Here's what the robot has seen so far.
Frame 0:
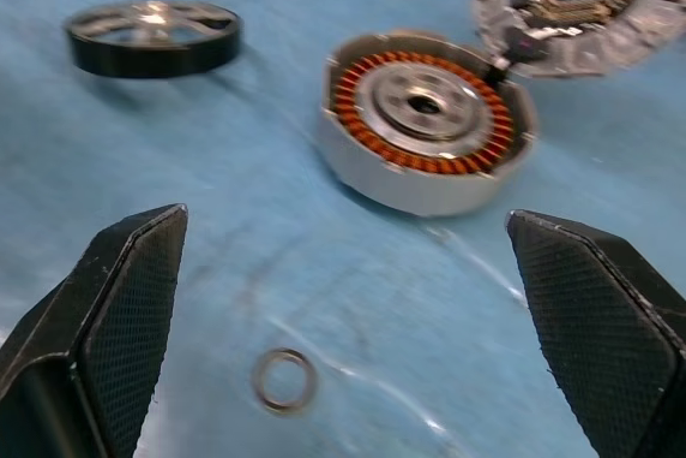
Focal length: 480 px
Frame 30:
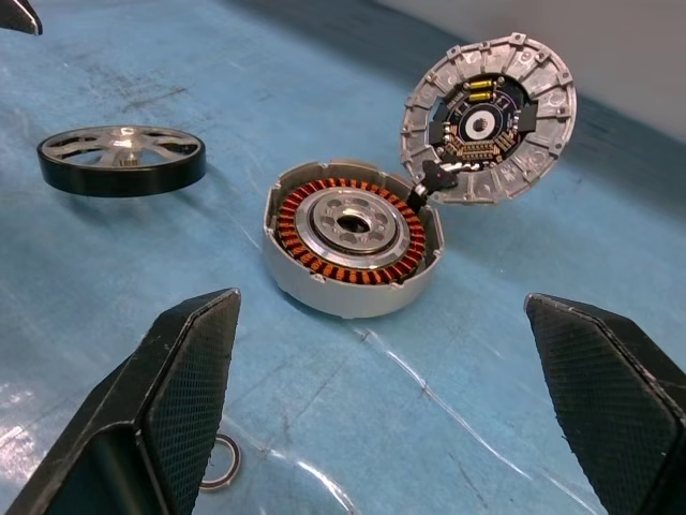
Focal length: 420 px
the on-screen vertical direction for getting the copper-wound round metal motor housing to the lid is up
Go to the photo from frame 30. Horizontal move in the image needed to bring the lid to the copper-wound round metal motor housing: left.
